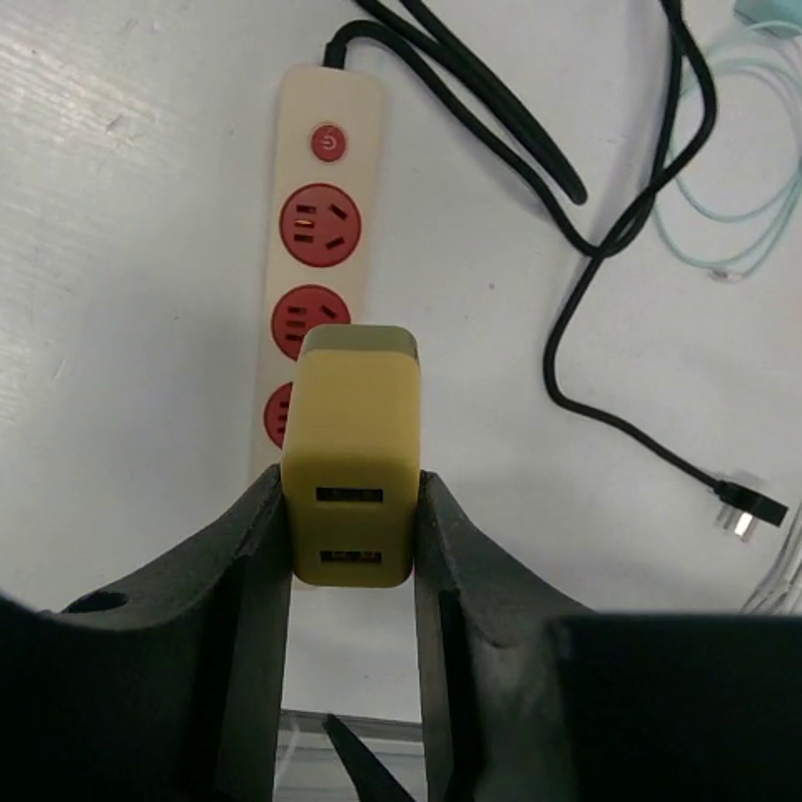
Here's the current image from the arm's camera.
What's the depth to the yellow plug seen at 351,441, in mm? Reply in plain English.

The yellow plug seen at 351,441 has a depth from the camera of 122 mm.

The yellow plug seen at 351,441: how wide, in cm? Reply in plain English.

The real-world width of the yellow plug seen at 351,441 is close to 2.5 cm.

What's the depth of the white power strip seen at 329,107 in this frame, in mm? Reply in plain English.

The white power strip seen at 329,107 appears at a camera distance of 282 mm.

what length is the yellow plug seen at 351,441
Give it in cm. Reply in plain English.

The estimate for the length of the yellow plug seen at 351,441 is 5.6 cm.

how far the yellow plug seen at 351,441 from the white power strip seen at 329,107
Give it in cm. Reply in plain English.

The yellow plug seen at 351,441 and the white power strip seen at 329,107 sit about 21.0 cm from each other.

